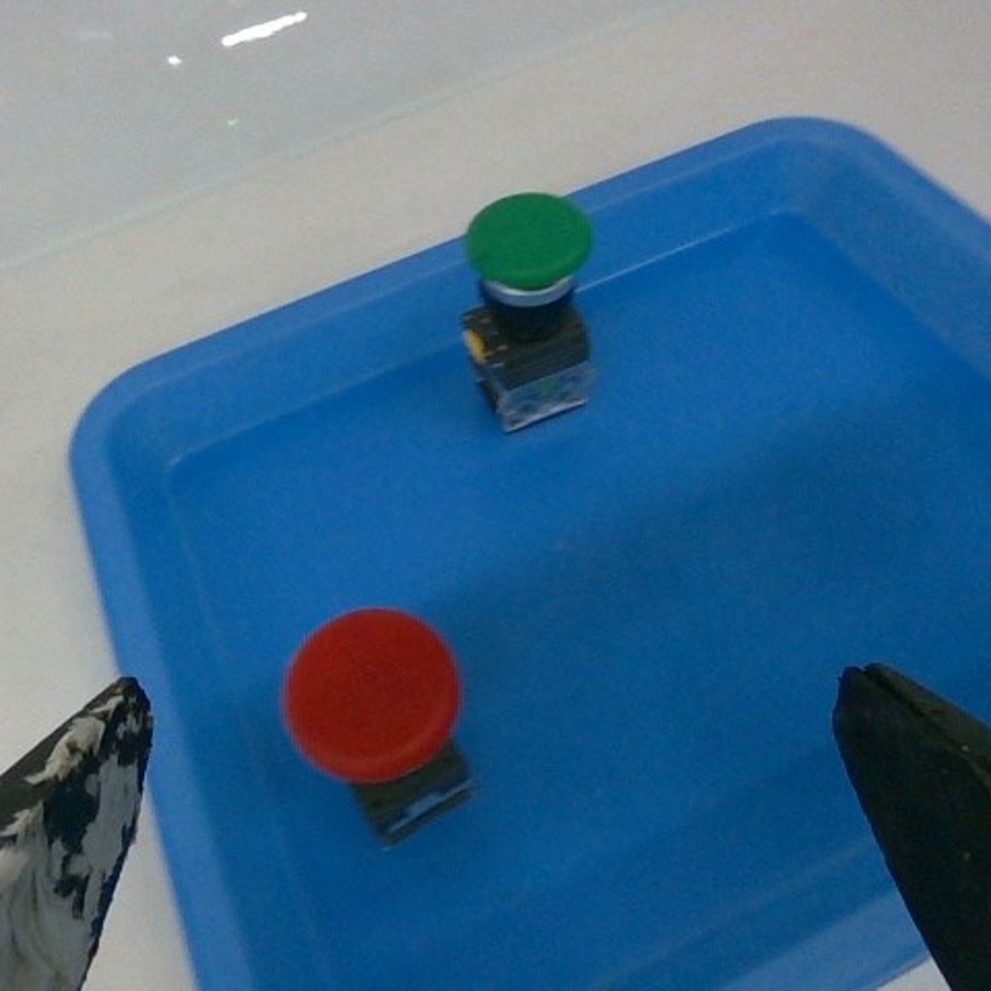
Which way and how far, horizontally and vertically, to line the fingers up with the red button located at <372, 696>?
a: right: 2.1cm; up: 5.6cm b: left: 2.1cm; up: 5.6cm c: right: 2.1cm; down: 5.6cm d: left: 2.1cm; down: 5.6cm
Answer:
d
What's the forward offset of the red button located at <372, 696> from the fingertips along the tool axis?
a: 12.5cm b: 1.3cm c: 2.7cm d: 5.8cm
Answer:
d
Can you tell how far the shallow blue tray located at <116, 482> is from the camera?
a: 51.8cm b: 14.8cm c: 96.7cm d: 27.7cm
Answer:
d
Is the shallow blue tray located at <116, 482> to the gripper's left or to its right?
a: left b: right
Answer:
a
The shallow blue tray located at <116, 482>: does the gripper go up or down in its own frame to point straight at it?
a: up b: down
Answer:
b
